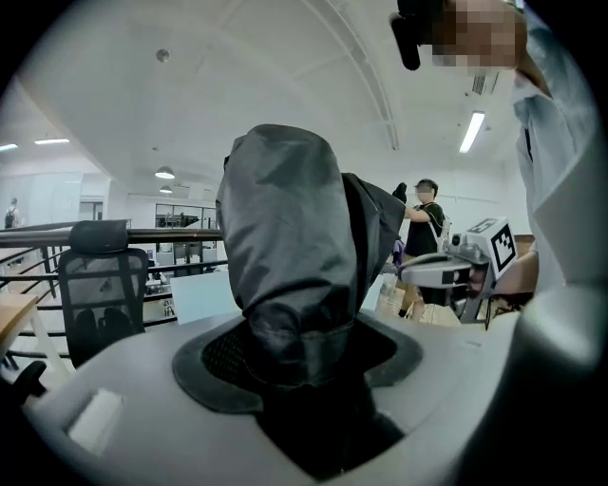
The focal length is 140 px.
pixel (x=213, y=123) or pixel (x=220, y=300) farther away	pixel (x=213, y=123)
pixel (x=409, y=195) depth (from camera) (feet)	10.7
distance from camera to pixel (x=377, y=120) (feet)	8.2
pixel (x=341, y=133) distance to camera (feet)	10.7
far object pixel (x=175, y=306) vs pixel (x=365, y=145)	pixel (x=365, y=145)
